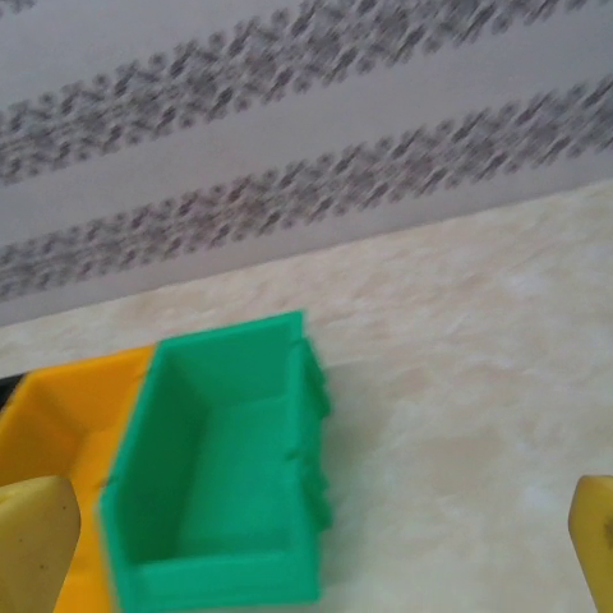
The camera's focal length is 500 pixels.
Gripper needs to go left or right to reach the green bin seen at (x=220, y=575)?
The side of the gripper that the green bin seen at (x=220, y=575) is on is the left.

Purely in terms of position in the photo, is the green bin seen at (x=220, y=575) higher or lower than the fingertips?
In the photo, the green bin seen at (x=220, y=575) appears lower than the fingertips.

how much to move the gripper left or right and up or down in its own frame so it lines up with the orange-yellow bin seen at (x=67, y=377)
The alignment correction needed for the orange-yellow bin seen at (x=67, y=377) in the end effector's frame is 20.2 cm left and 14.7 cm down.

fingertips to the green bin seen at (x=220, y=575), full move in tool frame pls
Measured from the fingertips in the end effector's frame, the green bin seen at (x=220, y=575) lies 5.5 cm left, 17.3 cm down and 11.3 cm forward.

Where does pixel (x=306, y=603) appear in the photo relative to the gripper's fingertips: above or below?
In the photo, pixel (x=306, y=603) is below the gripper's fingertips.

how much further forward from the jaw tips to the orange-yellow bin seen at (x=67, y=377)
The approach-axis offset between the TCP and the orange-yellow bin seen at (x=67, y=377) is 26.7 cm.

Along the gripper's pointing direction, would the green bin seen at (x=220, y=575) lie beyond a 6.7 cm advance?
Yes.

